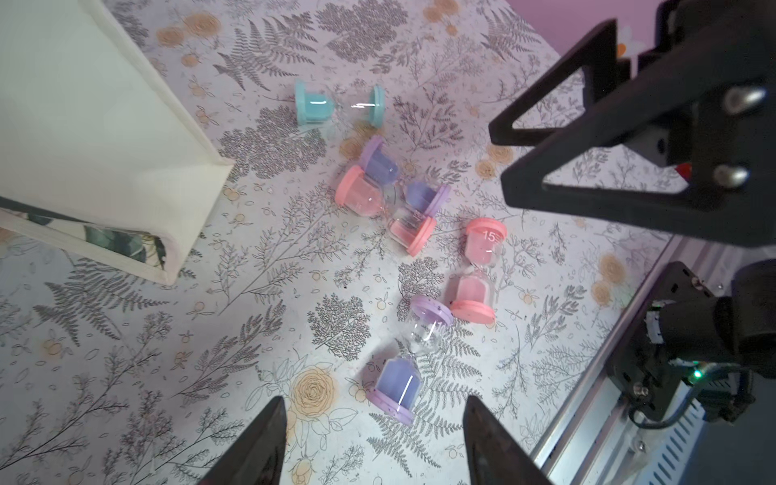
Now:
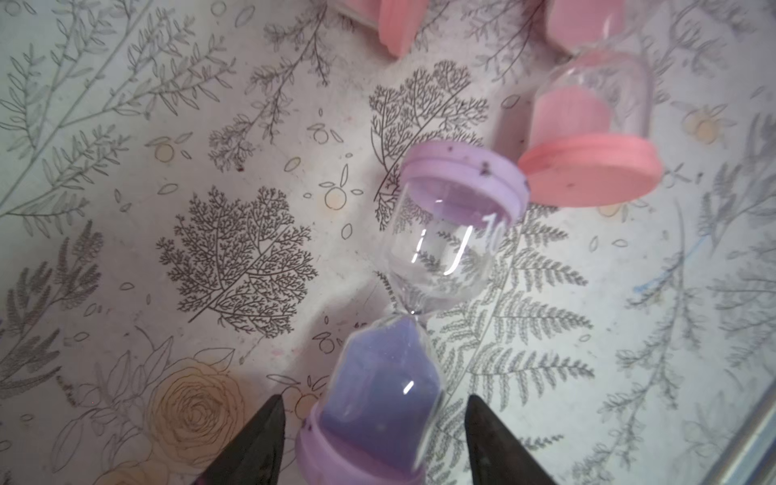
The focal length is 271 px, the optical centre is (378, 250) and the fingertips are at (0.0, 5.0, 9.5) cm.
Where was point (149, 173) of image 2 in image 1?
[308, 284]
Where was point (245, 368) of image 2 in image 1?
[336, 373]
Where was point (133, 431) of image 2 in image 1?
[284, 395]
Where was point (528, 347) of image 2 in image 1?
[455, 381]
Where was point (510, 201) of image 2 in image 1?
[447, 319]
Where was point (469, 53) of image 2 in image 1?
[438, 255]
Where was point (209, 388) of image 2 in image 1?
[320, 380]
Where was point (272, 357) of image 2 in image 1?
[348, 369]
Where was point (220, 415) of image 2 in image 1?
[322, 393]
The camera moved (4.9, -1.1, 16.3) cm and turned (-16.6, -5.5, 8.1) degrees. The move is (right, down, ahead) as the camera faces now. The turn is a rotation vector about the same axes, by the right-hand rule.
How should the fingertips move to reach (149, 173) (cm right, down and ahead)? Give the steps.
In image 1: (308, 284)
Lens distortion: small
Without the rotation = (308, 284) rotated by (16.6, 5.5, -8.1) degrees = (335, 213)
Shift in x = 335 - 149 = 186 px
Pixels from centre = 335 - 378 = -43 px
Depth = (focal length * move right - pixels from centre * move ahead) / shift = (271 * 4.9 - (-43) * 16.3) / 186 = (1327.9 - (-700.9)) / 186 = 2028.8 / 186 = 10.9 cm
Right of the camera: about -9.2 cm
Down from the camera: about -2.9 cm
From the fingertips = (right, down, depth) - fingertips = (-9.2, -2.9, 10.9) - (0.0, 5.0, 9.5) = (-9.2, -7.9, 1.4) cm
Between the fingers? no
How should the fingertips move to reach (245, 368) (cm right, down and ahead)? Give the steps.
In image 1: (336, 373)
Lens distortion: small
Without the rotation = (336, 373) rotated by (16.6, 5.5, -8.1) degrees = (376, 289)
Shift in x = 376 - 245 = 131 px
Pixels from centre = 376 - 378 = -2 px
Depth = (focal length * move right - pixels from centre * move ahead) / shift = (271 * 4.9 - (-2) * 16.3) / 131 = (1327.9 - (-32.6)) / 131 = 1360.5 / 131 = 10.4 cm
Right of the camera: about -5.1 cm
Down from the camera: about 4.2 cm
From the fingertips = (right, down, depth) - fingertips = (-5.1, 4.2, 10.4) - (0.0, 5.0, 9.5) = (-5.1, -0.8, 0.9) cm
Between the fingers? no
